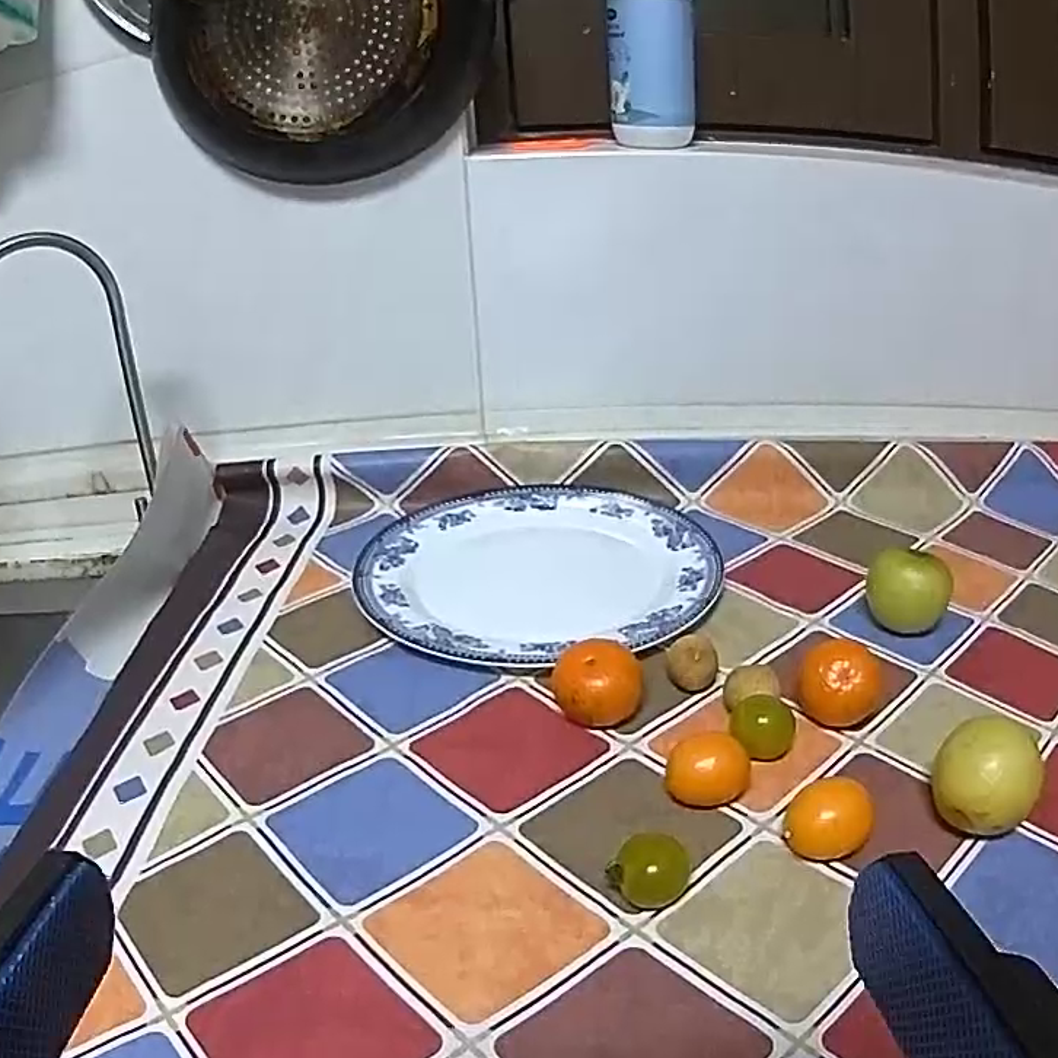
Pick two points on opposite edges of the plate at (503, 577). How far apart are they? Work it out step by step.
Physical span ≈ 21.7 cm
Opposite edges: (353, 576), (722, 576)
Span in pixels = 722 - 353 = 369 px
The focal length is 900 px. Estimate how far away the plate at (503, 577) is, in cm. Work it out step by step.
Distance from the camera = focal length · physical span / span in pixels = 900 · 21.7 / 369 = 52.9 cm
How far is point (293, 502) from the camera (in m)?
0.642
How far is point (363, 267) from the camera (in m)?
0.584
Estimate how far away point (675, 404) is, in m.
0.627
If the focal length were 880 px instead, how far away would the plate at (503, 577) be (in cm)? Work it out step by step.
Distance from the camera = focal length · physical span / span in pixels = 880 · 21.7 / 369 = 51.8 cm
